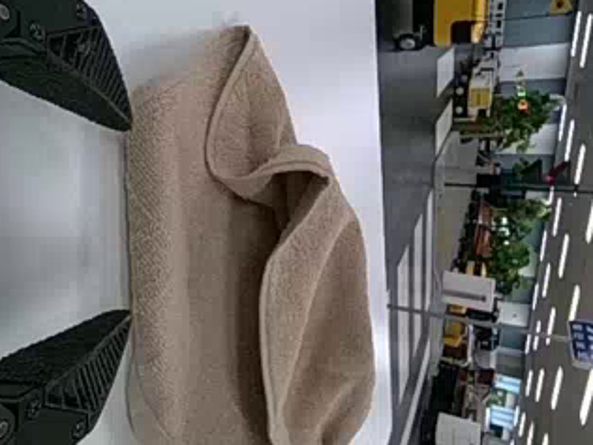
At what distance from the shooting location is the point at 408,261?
5.296 meters

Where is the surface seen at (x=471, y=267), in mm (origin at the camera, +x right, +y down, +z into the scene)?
(4063, 1043, 9488)

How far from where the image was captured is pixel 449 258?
29.841 ft

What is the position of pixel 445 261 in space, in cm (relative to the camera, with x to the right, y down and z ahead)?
(311.5, 82.3, 855.6)

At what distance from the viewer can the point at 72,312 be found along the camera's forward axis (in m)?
0.190

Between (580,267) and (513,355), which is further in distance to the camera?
(513,355)

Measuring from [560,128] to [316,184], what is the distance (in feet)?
46.121

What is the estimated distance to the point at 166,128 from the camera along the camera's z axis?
22.3 cm

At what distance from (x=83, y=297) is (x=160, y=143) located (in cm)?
8.9

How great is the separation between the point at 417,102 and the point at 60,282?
537.4cm

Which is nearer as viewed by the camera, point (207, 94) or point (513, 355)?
point (207, 94)

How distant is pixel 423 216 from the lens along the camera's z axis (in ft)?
19.546

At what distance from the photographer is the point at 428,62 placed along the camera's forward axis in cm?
552.5

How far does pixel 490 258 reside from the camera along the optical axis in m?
10.760

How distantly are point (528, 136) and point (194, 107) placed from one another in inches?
380.87

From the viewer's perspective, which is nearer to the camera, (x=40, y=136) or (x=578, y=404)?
(x=40, y=136)

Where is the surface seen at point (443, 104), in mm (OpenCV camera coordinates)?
(2527, -2032, 6995)

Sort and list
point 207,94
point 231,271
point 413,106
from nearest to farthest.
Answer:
point 207,94 → point 231,271 → point 413,106

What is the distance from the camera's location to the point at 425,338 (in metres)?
7.179

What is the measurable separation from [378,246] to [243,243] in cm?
41.0

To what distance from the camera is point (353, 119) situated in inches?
20.25

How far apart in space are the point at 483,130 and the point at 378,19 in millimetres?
5967

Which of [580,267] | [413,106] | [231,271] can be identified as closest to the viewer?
[231,271]
